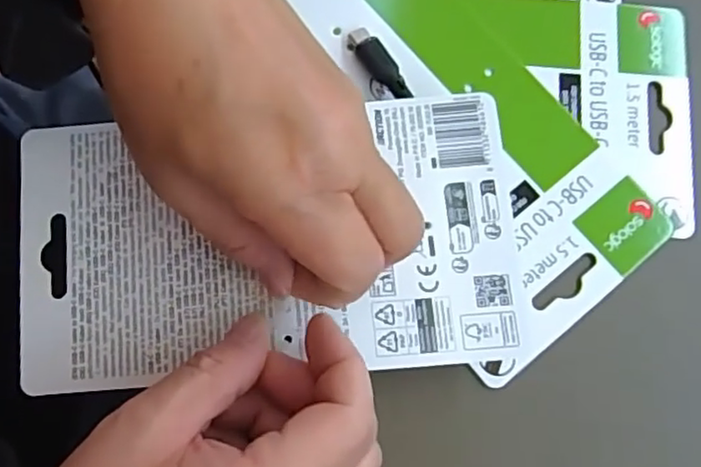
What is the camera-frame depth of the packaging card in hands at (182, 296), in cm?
23.1
